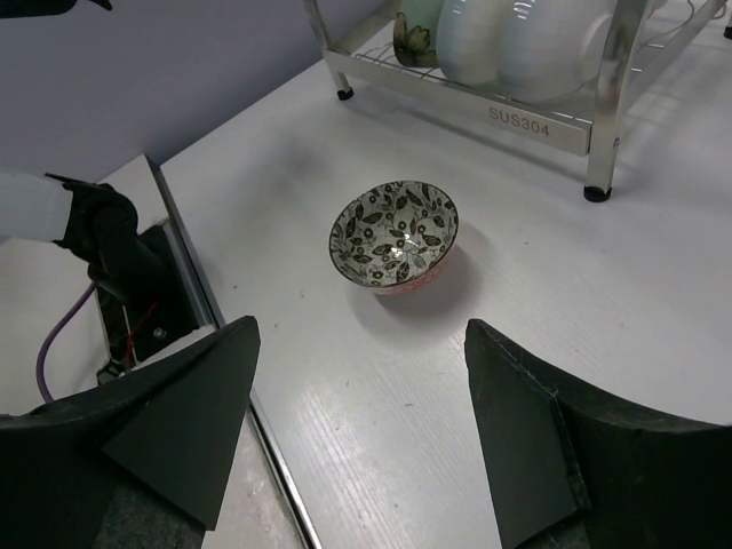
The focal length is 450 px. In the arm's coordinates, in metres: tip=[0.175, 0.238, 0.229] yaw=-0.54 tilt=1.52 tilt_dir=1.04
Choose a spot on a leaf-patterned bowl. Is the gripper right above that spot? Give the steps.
Leaf-patterned bowl: at (394, 236)
Where the gripper would land: (470, 474)
Offset right in the image ≈ -0.046 m
Offset up in the image ≈ 0.222 m
Image right, in the arm's axes = (cos(yaw), sin(yaw)) = (cos(-0.54), sin(-0.54)) = (0.858, -0.514)
Image up, in the arm's axes = (-sin(yaw), cos(yaw)) = (0.514, 0.858)
Move = offset right × image right + offset up × image up = -0.046 × (0.858, -0.514) + 0.222 × (0.514, 0.858) = (0.075, 0.214) m
Goal = tip + move = (0.175, 0.238) + (0.075, 0.214) = (0.250, 0.452) m
Distance to move = √(0.075² + 0.214²) = 0.227 m
Lined up (within 0.02 m)? 0.227 ≥ 0.02, so no
